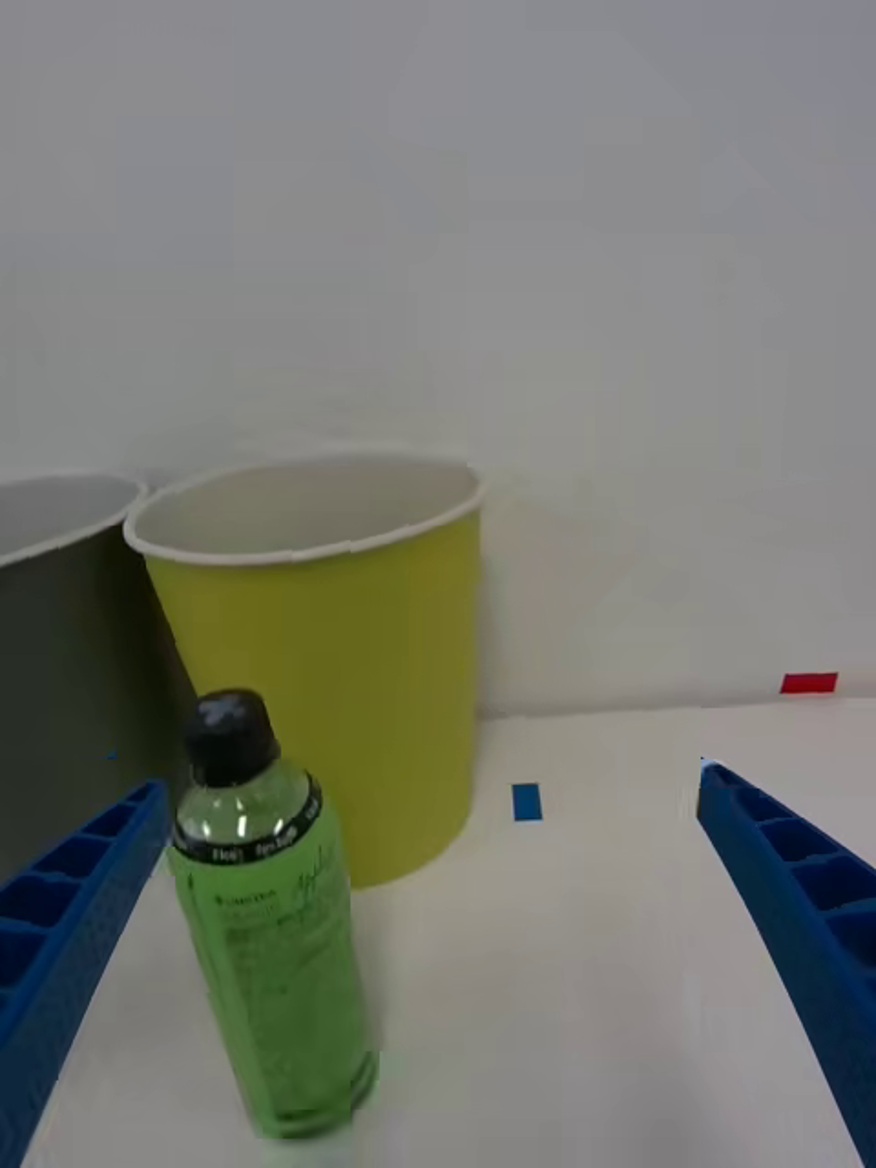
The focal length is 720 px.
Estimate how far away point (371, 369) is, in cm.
48.2
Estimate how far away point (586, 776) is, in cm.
51.7
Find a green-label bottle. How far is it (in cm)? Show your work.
Location: (274, 949)
Endpoints: (188, 929), (349, 897)
Apparent span = √((349 - 188)² + (929 - 897)²) = 164 px
True span ≈ 6.1 cm
Depth = focal length · true span / apparent span = 720 · 6.1 / 164 = 26.8 cm
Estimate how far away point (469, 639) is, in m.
0.427
